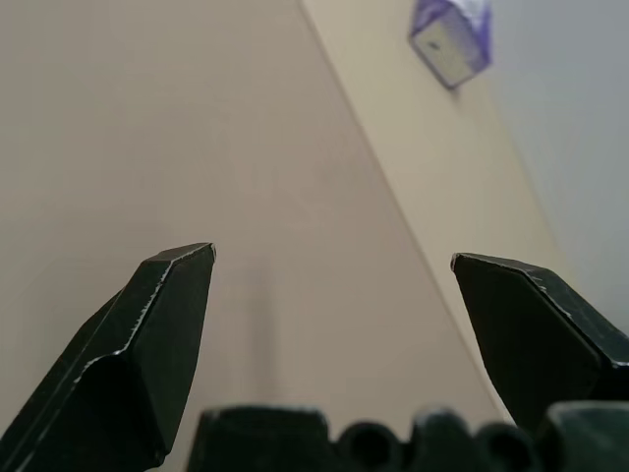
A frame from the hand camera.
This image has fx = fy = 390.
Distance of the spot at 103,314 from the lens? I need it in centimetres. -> About 6.4 cm
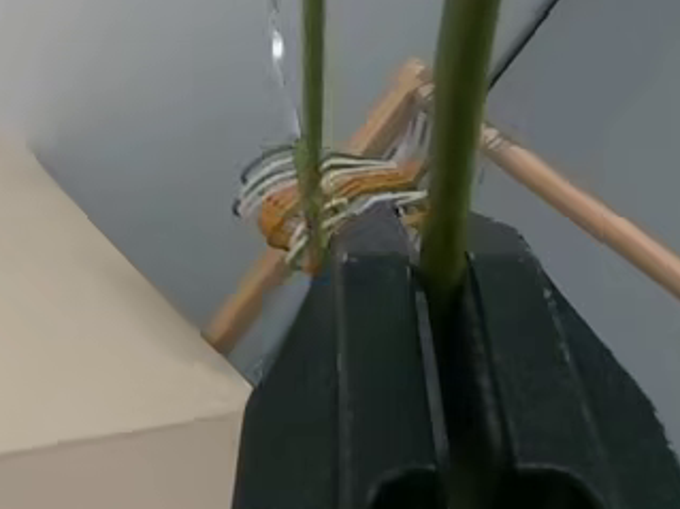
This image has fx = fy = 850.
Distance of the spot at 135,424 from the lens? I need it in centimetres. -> About 58.2 cm
